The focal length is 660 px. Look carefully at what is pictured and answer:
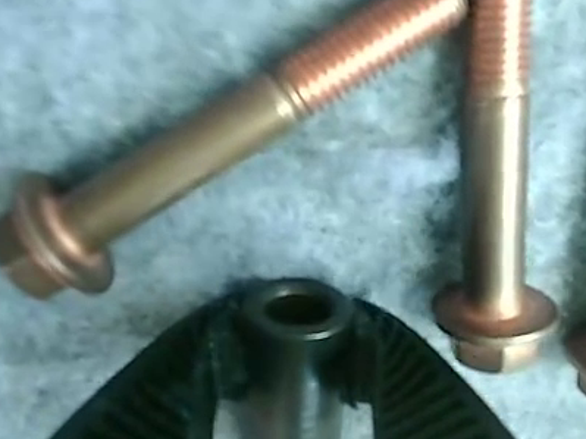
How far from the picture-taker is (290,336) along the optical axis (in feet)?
0.316

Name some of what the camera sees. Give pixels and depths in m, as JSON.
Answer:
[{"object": "black sleeve", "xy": [297, 388], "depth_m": 0.101}]

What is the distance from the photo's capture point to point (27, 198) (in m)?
0.092

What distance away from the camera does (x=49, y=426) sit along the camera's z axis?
12.1 cm

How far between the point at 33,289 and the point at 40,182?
1.5cm

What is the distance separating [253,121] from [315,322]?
36 mm

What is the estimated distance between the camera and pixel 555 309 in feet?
0.339

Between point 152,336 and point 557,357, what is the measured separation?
0.231 feet

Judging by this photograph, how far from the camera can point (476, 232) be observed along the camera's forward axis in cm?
9.8

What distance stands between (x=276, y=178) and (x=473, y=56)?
33 millimetres

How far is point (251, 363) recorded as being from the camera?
102 mm

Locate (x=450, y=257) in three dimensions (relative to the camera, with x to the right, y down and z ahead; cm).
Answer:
(2.6, 0.6, 10.7)

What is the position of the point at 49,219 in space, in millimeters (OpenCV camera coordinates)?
(-33, 0, 91)

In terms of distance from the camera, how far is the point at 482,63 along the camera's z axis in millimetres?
89

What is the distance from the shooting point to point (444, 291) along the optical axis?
0.109 m
